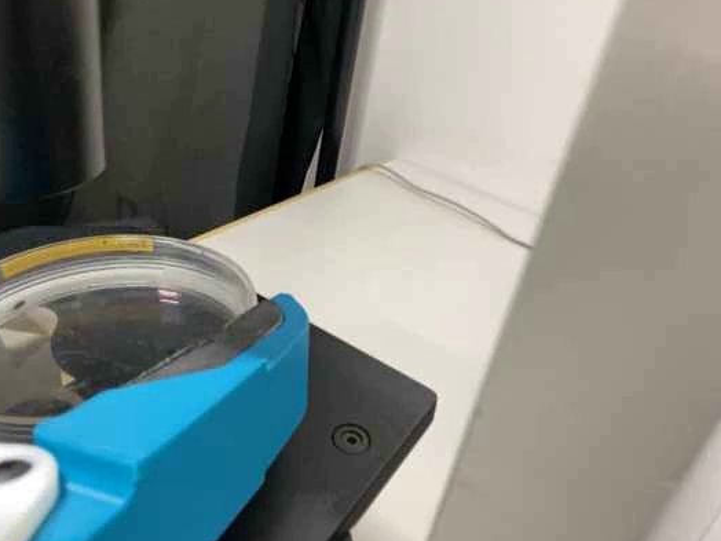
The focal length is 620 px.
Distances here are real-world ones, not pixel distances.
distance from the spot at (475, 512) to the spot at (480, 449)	1.3 cm
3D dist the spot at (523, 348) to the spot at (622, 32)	4.2 cm
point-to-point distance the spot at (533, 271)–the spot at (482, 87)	68.2 cm
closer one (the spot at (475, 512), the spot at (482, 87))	the spot at (475, 512)
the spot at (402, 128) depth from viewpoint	79.3 cm
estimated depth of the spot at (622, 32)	6.4 cm
